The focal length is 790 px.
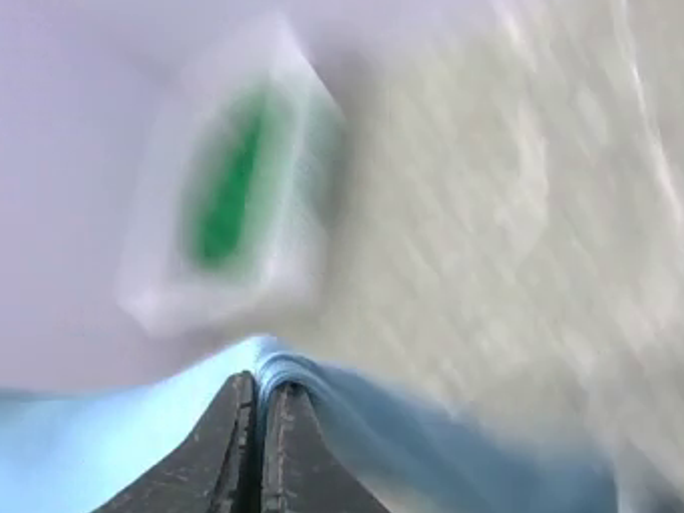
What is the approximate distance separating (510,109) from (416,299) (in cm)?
20.9

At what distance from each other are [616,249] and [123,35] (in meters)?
0.685

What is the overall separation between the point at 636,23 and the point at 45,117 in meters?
0.685

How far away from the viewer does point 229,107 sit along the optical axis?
3.614 feet

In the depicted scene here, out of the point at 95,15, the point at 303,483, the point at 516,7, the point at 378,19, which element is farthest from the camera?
the point at 95,15

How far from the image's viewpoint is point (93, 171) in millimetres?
1012

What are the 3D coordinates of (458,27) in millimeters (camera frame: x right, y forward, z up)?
(129, 909, 257)

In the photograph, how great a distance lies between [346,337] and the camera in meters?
0.832

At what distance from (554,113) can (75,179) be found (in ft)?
1.931

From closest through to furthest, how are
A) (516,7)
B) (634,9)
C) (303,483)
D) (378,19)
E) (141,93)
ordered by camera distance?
(303,483), (634,9), (516,7), (378,19), (141,93)

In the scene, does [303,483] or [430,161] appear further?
[430,161]

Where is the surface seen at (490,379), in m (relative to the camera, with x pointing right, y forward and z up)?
(0.126, 0.679, -0.106)

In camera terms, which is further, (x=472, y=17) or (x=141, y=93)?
(x=141, y=93)

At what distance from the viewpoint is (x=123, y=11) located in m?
0.974

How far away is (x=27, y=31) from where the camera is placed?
986 mm

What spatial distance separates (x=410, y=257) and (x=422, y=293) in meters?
0.049

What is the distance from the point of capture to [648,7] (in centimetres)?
72.2

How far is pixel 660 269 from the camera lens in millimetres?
608

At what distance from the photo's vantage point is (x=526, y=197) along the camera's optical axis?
0.733m

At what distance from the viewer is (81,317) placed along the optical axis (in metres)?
0.957

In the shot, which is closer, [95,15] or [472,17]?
[472,17]

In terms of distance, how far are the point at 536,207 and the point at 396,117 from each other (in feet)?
0.853

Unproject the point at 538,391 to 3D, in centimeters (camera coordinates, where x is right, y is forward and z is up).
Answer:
(15.8, 63.9, -10.9)
